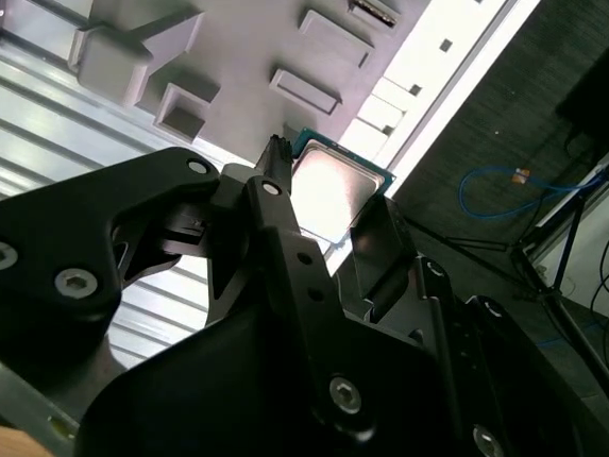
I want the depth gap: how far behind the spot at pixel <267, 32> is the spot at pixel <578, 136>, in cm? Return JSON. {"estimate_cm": 91.3}
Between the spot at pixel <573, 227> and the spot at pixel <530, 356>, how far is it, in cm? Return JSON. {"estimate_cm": 124.9}
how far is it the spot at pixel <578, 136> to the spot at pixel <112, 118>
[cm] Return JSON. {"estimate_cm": 131.4}
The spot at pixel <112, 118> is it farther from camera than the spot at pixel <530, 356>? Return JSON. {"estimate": true}
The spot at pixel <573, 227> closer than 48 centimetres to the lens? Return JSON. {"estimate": false}
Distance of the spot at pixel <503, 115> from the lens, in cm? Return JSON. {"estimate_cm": 120.9}
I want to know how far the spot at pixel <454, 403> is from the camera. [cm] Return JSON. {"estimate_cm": 7.5}
